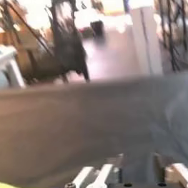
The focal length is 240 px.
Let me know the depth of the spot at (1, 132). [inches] 18.3 inches
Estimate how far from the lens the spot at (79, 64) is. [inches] 83.5 inches
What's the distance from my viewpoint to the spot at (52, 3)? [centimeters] 180.6 centimeters
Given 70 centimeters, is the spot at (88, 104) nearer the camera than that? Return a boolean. true
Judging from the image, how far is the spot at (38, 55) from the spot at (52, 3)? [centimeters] 44.1 centimeters
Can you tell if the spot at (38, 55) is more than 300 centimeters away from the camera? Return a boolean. false
